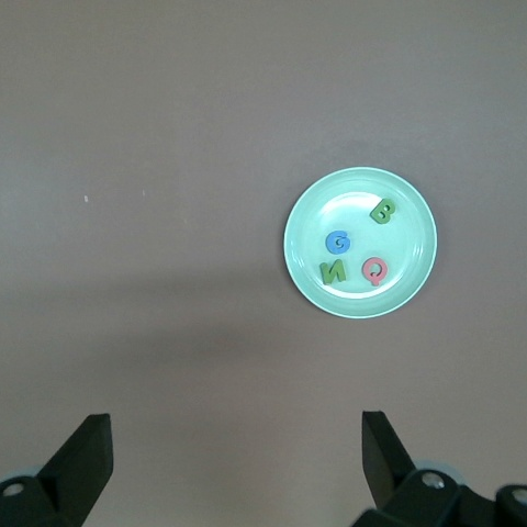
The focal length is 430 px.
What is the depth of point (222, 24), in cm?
55.3
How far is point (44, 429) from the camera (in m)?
0.637
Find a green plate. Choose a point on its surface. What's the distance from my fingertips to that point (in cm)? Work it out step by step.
Where the fingertips would meet: at (237, 419), depth: about 16.4 cm
Green plate: at (361, 238), depth: about 57.2 cm
Forward = object depth - fingertip depth = 57.2 - 16.4 = 40.8 cm
Right of the fingertips: about 14.1 cm
Down from the fingertips: about -9.5 cm
Distance = sqrt(forward^2 + right^2 + down^2) = sqrt(40.8^2 + 14.1^2 + (-9.5)^2) = 44.2 cm
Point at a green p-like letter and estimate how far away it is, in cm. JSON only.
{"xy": [332, 273], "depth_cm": 57.4}
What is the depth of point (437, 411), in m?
0.597
